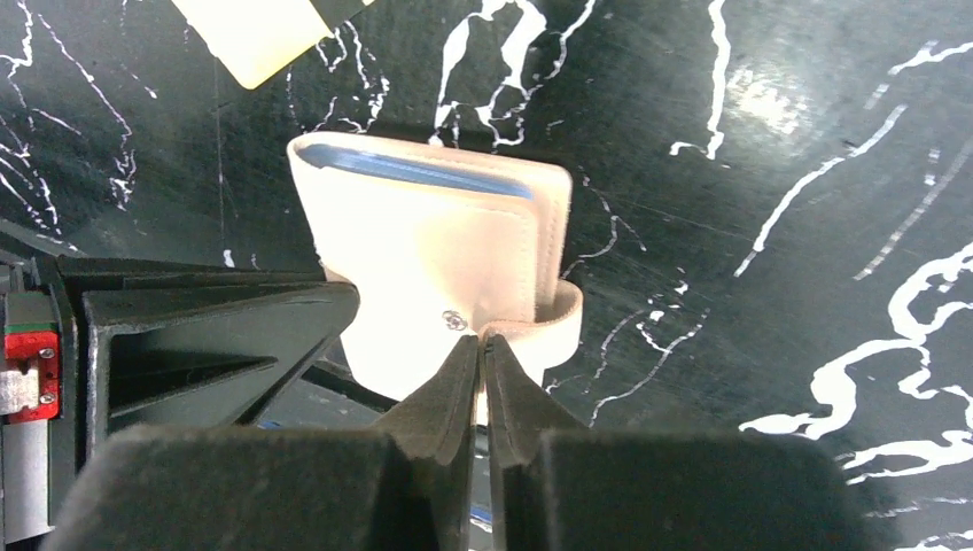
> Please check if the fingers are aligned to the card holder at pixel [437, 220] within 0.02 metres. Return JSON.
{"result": false}
